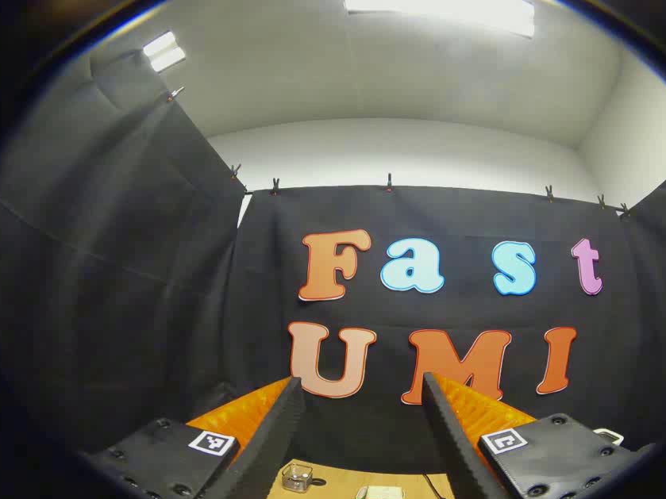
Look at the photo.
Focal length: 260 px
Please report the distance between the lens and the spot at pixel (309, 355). 76.8 cm
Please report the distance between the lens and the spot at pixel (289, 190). 122.7 cm
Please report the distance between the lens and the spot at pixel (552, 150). 155.9 cm
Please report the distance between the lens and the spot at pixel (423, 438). 53.7 cm
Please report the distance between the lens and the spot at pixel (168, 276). 66.3 cm
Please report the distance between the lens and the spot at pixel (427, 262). 80.7 cm
